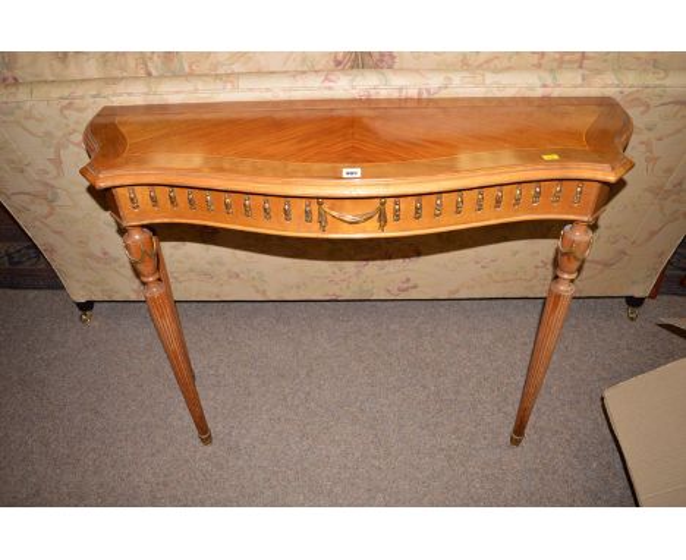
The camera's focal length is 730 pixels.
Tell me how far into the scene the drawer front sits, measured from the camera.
about 1.50 metres
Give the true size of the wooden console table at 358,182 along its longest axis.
about 1.12 metres
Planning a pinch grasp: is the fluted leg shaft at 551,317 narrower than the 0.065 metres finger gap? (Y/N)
Y
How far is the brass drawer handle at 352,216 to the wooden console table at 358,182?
about 0.10 metres
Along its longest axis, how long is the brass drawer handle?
about 0.14 metres
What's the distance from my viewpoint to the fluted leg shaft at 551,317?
about 1.71 metres
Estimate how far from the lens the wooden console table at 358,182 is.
about 1.43 metres
